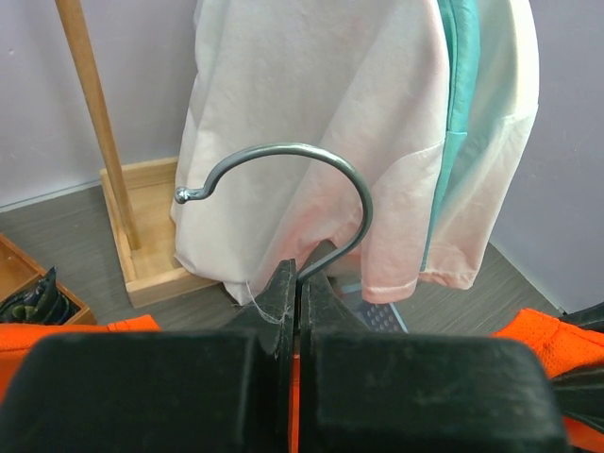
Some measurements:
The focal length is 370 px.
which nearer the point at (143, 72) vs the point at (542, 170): point at (143, 72)
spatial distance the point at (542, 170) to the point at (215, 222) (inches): 23.7
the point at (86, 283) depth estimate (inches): 21.2
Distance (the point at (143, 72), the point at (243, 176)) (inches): 10.0
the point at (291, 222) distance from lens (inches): 15.7
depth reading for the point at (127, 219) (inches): 20.2
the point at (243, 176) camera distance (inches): 19.5
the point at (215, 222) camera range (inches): 20.4
